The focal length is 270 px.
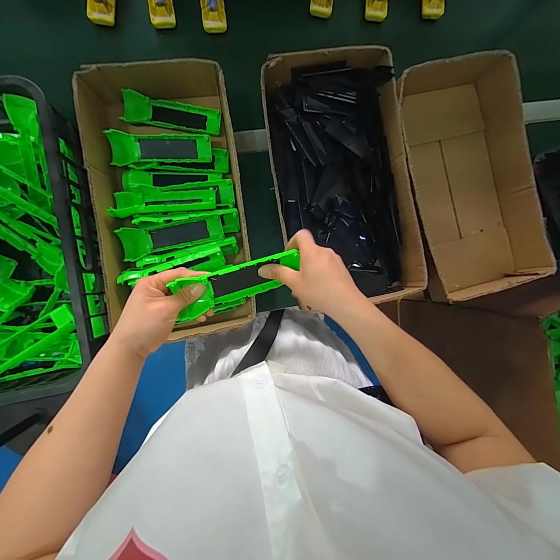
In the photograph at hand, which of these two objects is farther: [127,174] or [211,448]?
[127,174]

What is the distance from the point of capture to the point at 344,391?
0.269 meters

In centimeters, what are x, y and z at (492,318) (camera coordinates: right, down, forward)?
(51.2, 9.3, 65.5)

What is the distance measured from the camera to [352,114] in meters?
0.492

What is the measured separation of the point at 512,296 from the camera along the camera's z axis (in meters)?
0.632

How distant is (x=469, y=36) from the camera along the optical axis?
36.05 inches

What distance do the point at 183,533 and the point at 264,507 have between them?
5.0cm

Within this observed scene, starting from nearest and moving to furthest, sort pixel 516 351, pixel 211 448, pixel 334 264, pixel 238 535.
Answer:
pixel 238 535 < pixel 211 448 < pixel 334 264 < pixel 516 351

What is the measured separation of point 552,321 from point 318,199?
71.5cm

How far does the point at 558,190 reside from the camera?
0.566 m

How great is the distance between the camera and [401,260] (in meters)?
0.510

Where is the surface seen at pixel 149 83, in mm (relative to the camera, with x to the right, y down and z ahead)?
(-213, -320, 443)

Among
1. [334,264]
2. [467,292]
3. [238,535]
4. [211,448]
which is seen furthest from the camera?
[467,292]

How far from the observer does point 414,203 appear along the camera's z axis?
18.72 inches

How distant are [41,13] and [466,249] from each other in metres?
1.224

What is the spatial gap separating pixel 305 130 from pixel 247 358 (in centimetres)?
39.6

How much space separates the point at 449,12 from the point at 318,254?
1115mm

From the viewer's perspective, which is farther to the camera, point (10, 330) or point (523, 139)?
point (523, 139)

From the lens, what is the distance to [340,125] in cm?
48.3

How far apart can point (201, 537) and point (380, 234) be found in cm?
46.1

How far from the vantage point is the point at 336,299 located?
305 millimetres

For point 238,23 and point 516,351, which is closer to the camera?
point 238,23

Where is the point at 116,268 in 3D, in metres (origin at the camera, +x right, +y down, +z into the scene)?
(-0.255, -0.018, 0.425)
